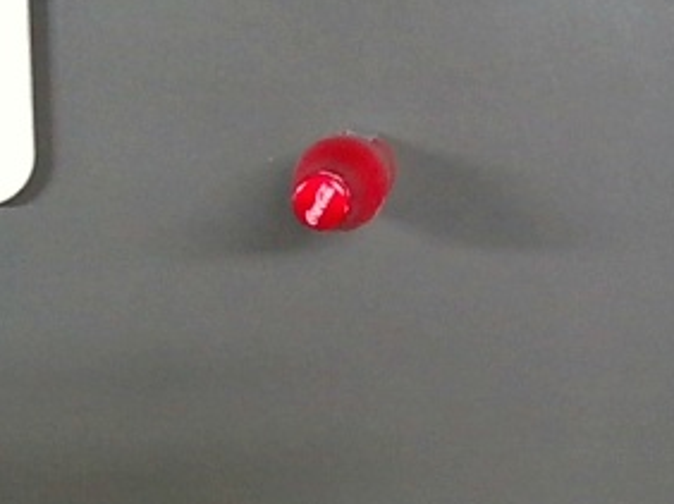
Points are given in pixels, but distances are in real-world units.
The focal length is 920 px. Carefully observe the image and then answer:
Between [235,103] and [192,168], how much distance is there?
5.2 cm

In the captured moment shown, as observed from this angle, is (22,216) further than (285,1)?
Yes

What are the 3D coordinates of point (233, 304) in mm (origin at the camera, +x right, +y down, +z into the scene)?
(-69, 36, 637)

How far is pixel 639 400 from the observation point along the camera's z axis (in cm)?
62.3

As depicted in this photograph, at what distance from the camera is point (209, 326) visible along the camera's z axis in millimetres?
641

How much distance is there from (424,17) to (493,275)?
0.176 metres

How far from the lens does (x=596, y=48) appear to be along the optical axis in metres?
0.585

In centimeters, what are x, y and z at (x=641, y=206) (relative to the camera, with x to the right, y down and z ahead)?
(20.4, -3.1, 59.9)

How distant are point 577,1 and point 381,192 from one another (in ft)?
0.644

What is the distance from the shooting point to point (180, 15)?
606 millimetres

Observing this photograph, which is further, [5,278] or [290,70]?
[5,278]

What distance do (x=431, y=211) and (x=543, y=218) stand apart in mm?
75

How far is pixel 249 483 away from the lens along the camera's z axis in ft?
2.161

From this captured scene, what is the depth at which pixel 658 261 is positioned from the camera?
604 millimetres

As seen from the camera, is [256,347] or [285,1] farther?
[256,347]

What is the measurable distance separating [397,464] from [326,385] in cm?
7.6

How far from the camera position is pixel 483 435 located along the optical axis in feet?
2.091

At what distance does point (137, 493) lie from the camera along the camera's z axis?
26.28 inches

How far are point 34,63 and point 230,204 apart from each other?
0.510 feet

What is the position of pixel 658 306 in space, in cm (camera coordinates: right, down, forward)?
(21.9, 3.7, 61.0)

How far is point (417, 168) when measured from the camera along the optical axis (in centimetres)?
60.9
